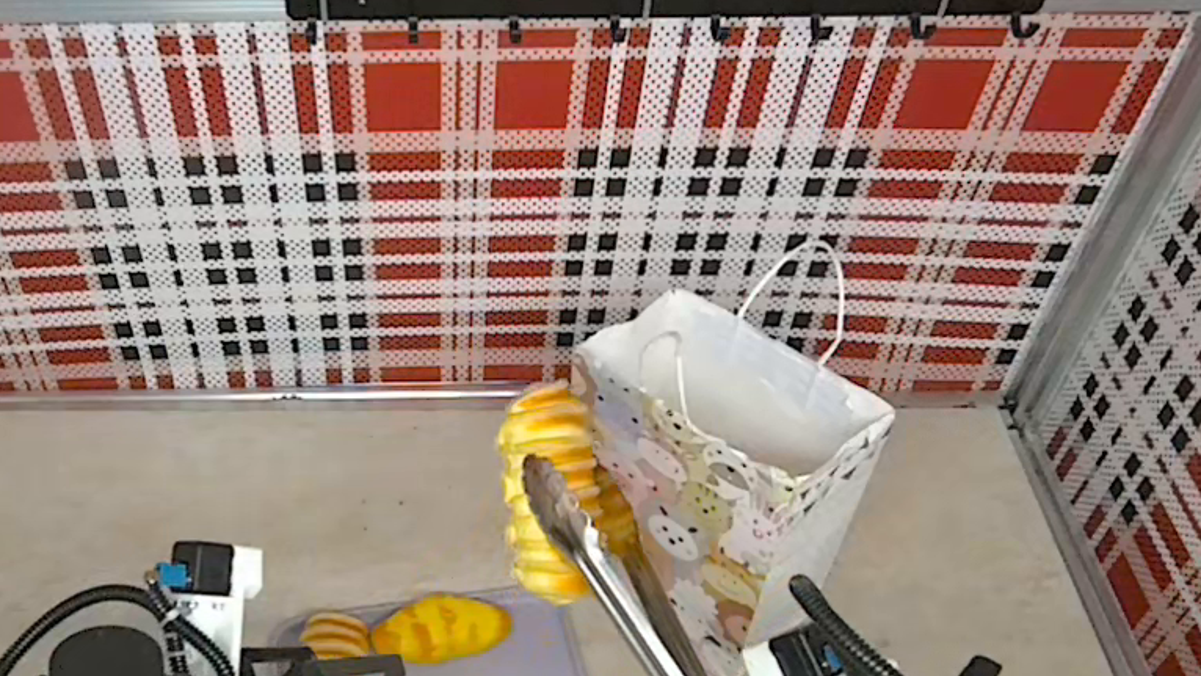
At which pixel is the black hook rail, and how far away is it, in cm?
(511, 3), 90.0 cm
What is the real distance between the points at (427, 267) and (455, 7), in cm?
29.8
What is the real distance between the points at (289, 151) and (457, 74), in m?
0.171
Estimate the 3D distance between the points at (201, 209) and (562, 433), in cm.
53.4
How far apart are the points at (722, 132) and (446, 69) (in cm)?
26.0
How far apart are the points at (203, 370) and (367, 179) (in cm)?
31.7
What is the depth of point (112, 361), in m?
1.255
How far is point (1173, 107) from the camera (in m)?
0.977
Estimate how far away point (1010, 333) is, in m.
1.211
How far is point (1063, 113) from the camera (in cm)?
101.4
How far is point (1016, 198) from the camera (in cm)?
109.0
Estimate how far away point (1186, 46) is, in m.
0.963
